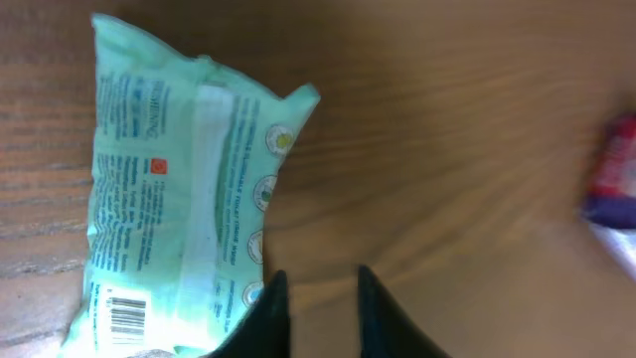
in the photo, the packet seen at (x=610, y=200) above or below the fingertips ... above
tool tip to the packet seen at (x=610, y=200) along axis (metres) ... 0.17
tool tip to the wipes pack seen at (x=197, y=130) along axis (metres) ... 0.04
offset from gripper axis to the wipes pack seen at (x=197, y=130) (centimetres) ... left: 4 and up: 4
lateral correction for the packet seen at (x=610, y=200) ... right
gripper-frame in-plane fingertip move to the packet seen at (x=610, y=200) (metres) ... right: 0.25 and down: 0.06
